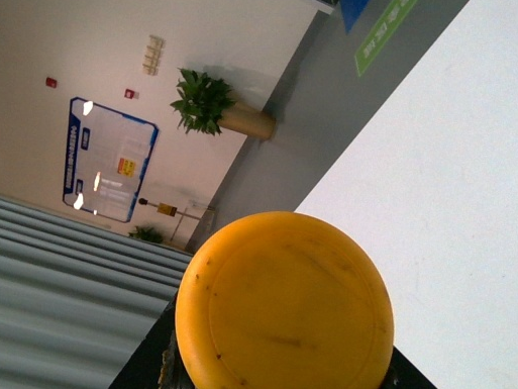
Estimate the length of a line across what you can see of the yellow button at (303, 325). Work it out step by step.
Real size ≈ 3.9 cm
Endpoints: (175, 325), (393, 325)
Size in pixels = 393 − 175 = 218 px
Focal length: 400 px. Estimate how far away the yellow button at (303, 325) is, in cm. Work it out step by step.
Depth = focal length × real size / size in pixels = 400 × 3.9 / 218 = 7.2 cm
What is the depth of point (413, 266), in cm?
41.6
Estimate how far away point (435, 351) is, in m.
0.357
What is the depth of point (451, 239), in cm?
37.6
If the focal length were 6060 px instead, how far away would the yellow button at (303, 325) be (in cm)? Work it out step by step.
Depth = focal length × real size / size in pixels = 6060 × 3.9 / 218 = 108.4 cm
